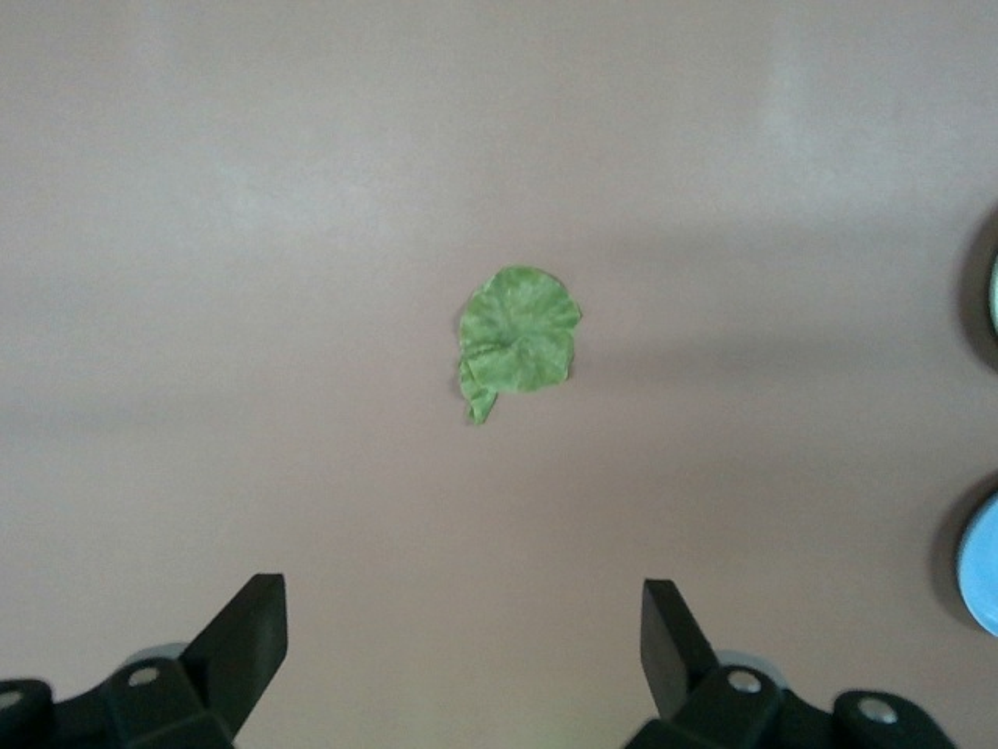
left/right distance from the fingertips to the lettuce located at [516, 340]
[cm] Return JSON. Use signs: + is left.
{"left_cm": -2.1}
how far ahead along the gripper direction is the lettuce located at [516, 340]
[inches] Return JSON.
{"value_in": 15.2}
